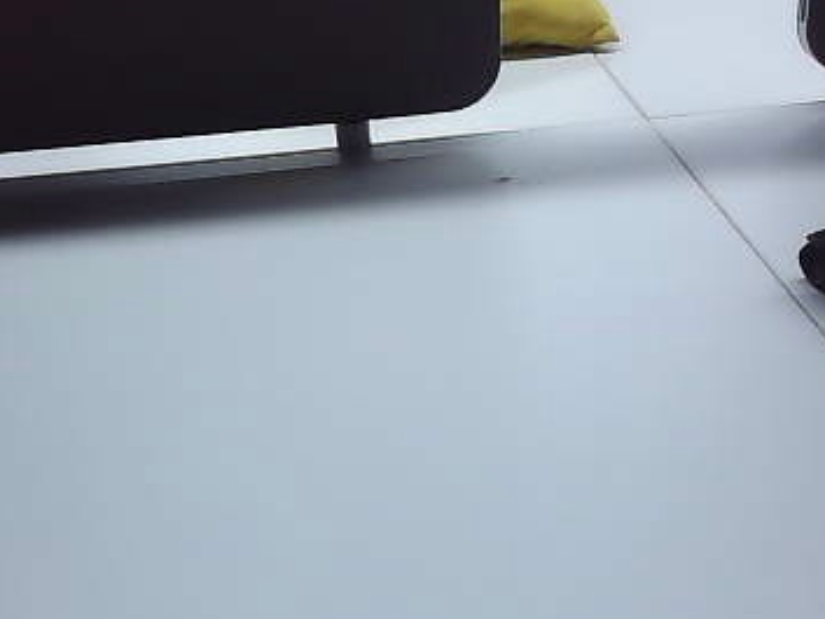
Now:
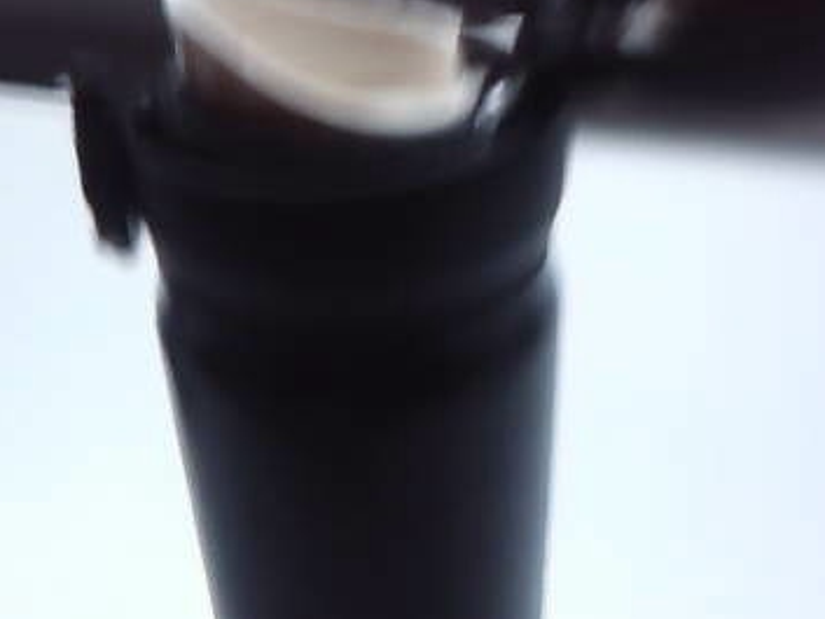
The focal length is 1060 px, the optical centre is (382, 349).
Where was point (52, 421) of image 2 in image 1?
out of view
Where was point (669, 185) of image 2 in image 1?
[120, 261]
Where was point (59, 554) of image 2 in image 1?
out of view
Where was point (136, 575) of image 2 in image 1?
out of view
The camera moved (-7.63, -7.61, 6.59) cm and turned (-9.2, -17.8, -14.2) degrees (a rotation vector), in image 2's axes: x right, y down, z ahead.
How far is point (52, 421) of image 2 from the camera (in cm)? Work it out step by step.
Match in image 1: out of view, so can't triangulate
Estimated depth ≈ 40.4 cm
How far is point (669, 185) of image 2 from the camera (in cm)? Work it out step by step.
Match in image 1: (120, 261)
Lens distortion: small
Without the rotation = (120, 261) rotated by (9.2, 17.8, 14.2) degrees = (500, 69)
Disparity in x = 500 - 669 = -169 px
Pixels from centre = 500 - 382 = 118 px
Depth = (focal length × move right - pixels from centre × move ahead) / disparity = (1060 × (-7.63) - 118 × 6.59) / (-169) = (-8087.8 - 777.62) / (-169) = -8865.42 / (-169) = 52.5 cm
